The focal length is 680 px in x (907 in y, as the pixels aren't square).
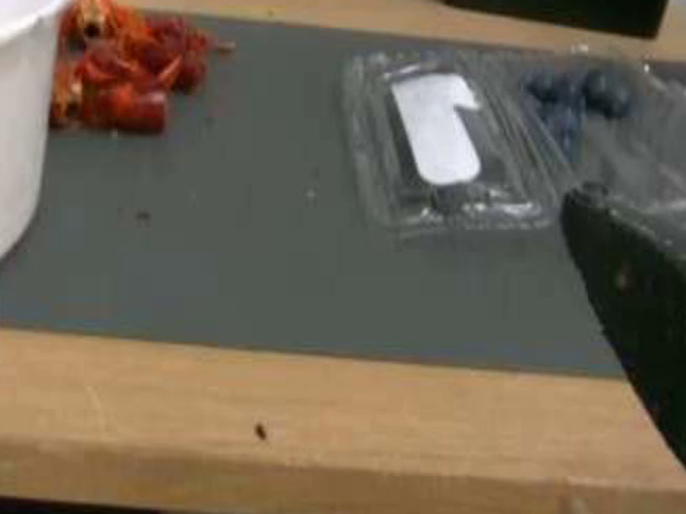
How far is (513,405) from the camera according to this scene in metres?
0.294

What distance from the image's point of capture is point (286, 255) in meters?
0.343

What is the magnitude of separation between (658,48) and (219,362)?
2.089 ft

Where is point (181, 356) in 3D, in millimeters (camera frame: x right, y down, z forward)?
(-66, 31, 275)

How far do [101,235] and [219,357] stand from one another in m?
0.091

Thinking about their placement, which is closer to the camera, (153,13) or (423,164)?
(423,164)

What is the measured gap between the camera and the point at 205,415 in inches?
10.05

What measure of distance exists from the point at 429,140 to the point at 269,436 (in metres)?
0.206

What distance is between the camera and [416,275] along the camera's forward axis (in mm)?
351

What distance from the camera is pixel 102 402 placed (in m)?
0.248

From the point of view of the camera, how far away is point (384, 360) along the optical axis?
0.980 ft

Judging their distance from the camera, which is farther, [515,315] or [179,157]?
[179,157]

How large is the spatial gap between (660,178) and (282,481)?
33.0cm

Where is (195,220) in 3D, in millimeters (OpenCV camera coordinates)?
(-78, -14, 351)

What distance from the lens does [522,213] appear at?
0.396 meters

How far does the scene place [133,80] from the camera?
1.338 ft

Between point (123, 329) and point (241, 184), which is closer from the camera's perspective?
point (123, 329)

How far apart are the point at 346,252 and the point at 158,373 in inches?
4.76

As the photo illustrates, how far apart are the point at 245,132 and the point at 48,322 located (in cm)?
19.7

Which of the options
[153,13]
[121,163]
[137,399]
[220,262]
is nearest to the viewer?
[137,399]

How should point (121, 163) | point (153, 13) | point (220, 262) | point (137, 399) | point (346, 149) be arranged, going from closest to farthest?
point (137, 399), point (220, 262), point (121, 163), point (346, 149), point (153, 13)

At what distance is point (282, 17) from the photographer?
649 millimetres

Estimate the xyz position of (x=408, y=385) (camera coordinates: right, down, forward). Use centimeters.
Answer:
(2.5, 3.9, 29.1)
